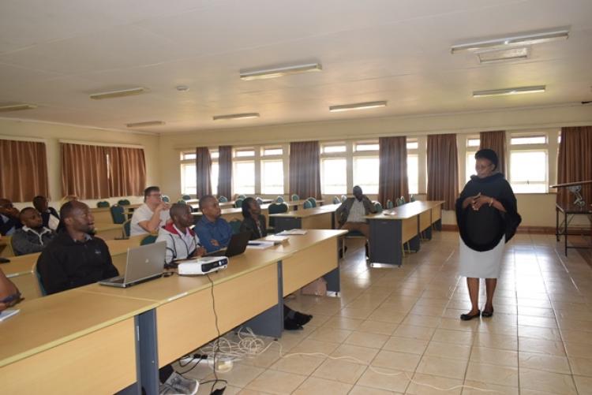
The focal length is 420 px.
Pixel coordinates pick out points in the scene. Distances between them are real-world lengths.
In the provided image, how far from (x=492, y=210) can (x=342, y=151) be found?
7876 millimetres

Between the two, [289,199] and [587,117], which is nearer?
[587,117]

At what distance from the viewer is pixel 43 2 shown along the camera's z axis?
3371 mm

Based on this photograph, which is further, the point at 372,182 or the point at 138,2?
the point at 372,182

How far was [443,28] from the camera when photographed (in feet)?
13.8

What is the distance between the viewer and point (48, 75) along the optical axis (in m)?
5.67

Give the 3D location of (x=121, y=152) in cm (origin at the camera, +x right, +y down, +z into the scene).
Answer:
(-490, -126, 1188)

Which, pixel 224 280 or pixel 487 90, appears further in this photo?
pixel 487 90

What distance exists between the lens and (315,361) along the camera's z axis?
3.12 m

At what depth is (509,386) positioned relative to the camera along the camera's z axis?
2676mm

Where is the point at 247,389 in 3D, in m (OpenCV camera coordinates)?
(-0.31, 1.25, 2.74)

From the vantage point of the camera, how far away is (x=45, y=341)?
1.67m

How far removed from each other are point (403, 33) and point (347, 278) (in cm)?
305

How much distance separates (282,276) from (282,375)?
0.83 meters

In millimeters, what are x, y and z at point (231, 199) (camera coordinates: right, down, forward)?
(-1911, 47, 12594)

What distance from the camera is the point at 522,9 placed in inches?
147

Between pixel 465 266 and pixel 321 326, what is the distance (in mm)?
1410

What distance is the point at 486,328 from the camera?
3.71 meters

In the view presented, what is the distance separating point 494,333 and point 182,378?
254 centimetres

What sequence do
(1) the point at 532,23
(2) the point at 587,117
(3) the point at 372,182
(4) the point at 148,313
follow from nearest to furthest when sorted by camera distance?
(4) the point at 148,313 < (1) the point at 532,23 < (2) the point at 587,117 < (3) the point at 372,182

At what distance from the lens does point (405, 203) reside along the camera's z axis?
378 inches

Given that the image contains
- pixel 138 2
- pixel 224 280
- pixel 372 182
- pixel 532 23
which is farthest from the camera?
pixel 372 182

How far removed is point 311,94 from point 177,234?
4626mm
